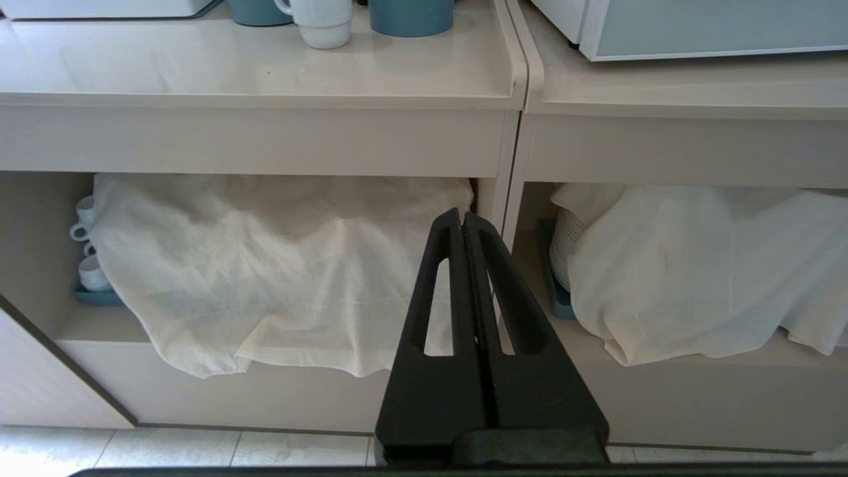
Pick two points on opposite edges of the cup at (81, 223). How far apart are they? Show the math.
Real span: about 9.7 cm
Edge pixels: (77, 241), (90, 195)
Span in the image = sqrt((90 - 77)^2 + (241 - 195)^2) = 48 px
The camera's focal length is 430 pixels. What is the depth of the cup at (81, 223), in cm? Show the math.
Distance from the camera = focal length * real span / span in the image = 430 * 9.7 / 48 = 86.9 cm
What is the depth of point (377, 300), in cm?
76.7
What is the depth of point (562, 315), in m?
0.835
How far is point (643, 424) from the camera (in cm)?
95.8
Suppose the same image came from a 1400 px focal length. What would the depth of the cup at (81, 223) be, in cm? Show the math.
Distance from the camera = focal length * real span / span in the image = 1400 * 9.7 / 48 = 282.9 cm
